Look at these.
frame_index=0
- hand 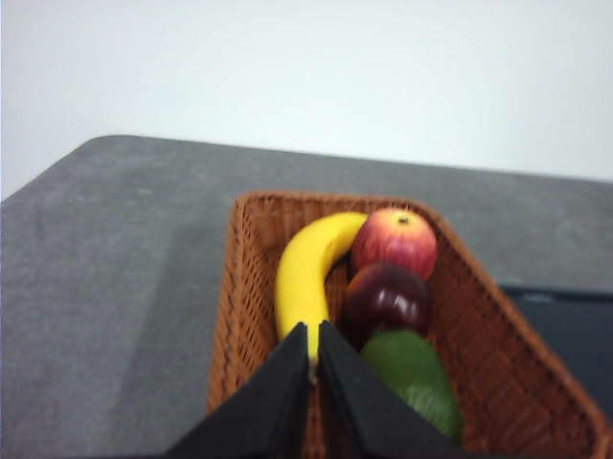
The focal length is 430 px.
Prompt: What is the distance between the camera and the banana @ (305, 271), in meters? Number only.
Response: 0.322

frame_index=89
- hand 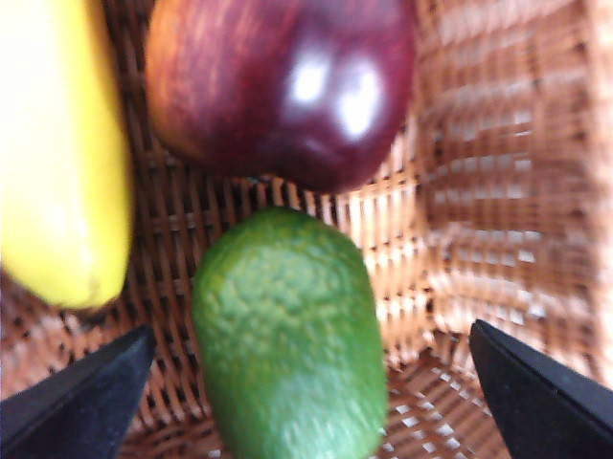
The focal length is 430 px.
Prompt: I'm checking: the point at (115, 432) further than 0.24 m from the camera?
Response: no

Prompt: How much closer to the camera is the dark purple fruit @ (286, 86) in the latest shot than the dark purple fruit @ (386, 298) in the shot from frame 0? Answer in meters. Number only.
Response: 0.200

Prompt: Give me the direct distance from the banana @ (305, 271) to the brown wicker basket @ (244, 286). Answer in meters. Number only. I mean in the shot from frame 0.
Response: 0.054

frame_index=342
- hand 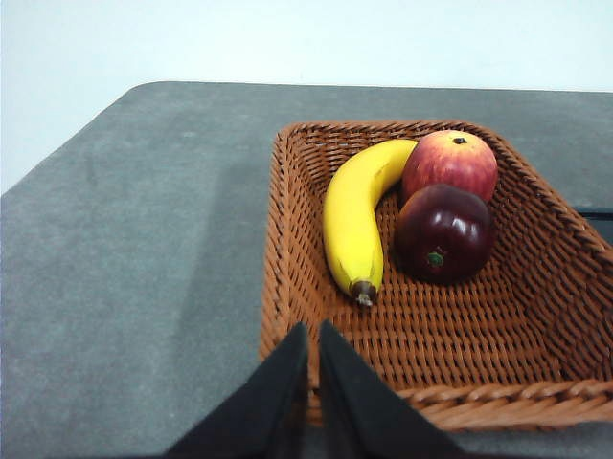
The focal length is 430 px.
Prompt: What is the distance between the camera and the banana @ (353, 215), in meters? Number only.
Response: 0.292

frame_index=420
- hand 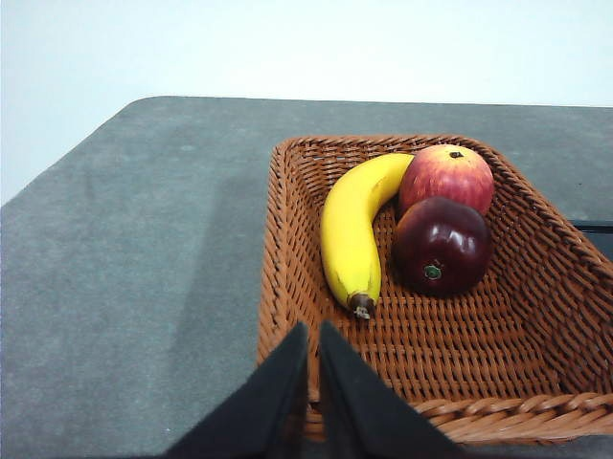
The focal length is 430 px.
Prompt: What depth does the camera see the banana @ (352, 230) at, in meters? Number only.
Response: 0.290

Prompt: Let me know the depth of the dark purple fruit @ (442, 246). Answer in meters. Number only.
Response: 0.269

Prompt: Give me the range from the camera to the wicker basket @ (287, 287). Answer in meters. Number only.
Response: 0.225

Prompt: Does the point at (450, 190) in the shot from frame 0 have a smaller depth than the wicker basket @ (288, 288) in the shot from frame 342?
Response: no

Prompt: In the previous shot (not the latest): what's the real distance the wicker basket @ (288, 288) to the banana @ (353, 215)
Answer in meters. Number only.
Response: 0.096

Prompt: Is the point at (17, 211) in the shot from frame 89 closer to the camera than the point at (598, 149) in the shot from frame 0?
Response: yes

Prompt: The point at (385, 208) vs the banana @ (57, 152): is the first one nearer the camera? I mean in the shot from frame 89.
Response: no

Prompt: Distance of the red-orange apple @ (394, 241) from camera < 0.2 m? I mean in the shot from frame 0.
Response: no

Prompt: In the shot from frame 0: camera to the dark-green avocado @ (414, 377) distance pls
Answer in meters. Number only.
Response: 0.221

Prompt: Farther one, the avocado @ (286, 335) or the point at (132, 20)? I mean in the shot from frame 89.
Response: point at (132, 20)

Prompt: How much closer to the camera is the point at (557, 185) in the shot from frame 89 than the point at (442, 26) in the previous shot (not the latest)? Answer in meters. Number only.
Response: 0.532

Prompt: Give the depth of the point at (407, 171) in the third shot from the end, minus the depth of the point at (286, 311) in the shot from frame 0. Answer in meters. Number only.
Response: -0.133

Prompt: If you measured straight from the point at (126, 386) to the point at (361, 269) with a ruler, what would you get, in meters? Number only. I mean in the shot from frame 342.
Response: 0.144

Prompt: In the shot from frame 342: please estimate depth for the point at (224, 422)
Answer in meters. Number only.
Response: 0.075

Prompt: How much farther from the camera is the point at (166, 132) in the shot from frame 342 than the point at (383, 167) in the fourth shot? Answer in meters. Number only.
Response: 0.161

